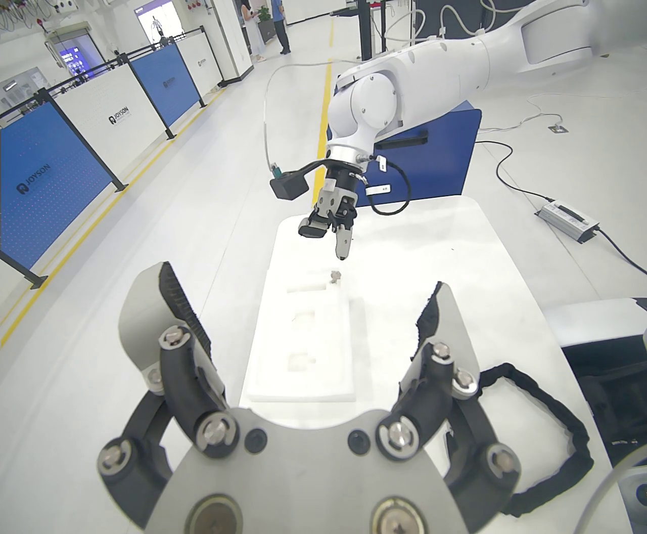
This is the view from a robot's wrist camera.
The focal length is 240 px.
Q1. is the key seen at <332, 276> nearer to camera compared to pixel <181, 348>
A. Yes B. No
A1. B

Q2. Please give distance of the key seen at <332, 276> from pixel <191, 488>.
A. 114.5 cm B. 52.3 cm C. 23.9 cm
A2. B

Q3. distance camera pixel <168, 258>
A. 309.6 cm B. 181.7 cm
A3. B

Q4. what is distance of pixel <542, 427> to the camera
A. 33.9 cm B. 11.0 cm C. 6.3 cm D. 19.3 cm
A4. A

